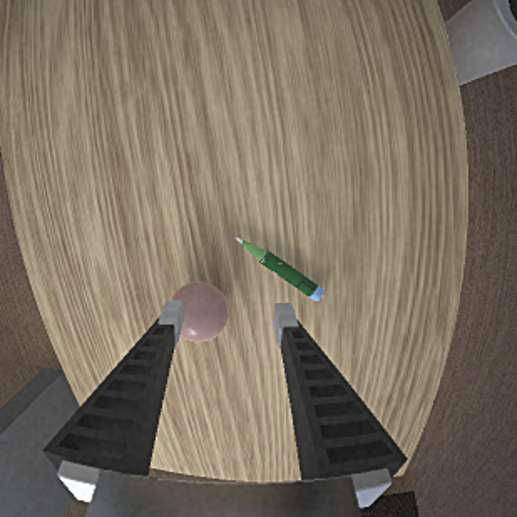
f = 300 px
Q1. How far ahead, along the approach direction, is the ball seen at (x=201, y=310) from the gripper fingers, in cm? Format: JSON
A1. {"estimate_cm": 8.1}

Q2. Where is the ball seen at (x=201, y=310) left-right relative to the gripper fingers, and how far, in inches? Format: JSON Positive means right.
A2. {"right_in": -0.9}

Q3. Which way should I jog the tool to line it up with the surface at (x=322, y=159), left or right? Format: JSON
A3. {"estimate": "right"}

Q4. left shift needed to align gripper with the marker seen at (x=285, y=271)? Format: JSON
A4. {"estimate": false}

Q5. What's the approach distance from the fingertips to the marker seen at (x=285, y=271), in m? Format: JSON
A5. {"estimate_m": 0.107}

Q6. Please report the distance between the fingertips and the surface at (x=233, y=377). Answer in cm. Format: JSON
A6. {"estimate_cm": 20.5}

